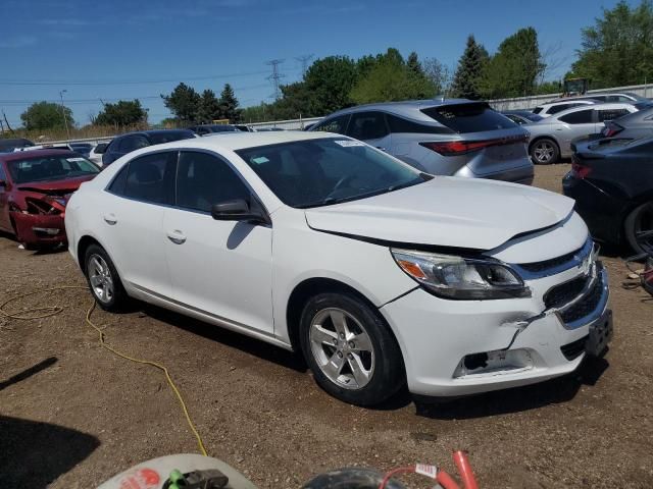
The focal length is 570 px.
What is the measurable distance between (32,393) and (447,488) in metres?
3.53

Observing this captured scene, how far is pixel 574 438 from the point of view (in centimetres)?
296

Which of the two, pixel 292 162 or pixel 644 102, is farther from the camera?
pixel 644 102

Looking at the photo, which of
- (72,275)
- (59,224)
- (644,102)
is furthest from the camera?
(644,102)

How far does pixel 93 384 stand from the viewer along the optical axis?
4.10m

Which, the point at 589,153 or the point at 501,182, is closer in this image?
the point at 501,182

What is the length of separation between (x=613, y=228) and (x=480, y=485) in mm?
3733

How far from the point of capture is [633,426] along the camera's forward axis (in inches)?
119

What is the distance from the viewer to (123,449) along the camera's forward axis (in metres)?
3.24

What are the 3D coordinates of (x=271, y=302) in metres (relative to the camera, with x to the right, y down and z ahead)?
(-0.35, 0.37, 3.64)

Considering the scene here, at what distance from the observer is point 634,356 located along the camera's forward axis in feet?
12.5

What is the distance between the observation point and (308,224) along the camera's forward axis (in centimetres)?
345

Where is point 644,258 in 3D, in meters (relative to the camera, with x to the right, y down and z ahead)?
(3.01, 0.13, 5.39)

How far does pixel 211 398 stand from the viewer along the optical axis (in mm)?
3738

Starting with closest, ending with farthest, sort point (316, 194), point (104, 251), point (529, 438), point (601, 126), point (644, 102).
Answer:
point (529, 438) → point (316, 194) → point (104, 251) → point (601, 126) → point (644, 102)

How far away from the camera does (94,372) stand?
4.31 m

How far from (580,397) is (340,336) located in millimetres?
1447

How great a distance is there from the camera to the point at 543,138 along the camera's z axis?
48.8 ft

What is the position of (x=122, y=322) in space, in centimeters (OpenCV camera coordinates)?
(-189, 73, 531)

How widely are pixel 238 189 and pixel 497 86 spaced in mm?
61447

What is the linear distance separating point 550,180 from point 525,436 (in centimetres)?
951

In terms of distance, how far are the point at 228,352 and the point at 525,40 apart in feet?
275

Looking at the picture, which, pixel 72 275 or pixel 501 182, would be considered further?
pixel 72 275
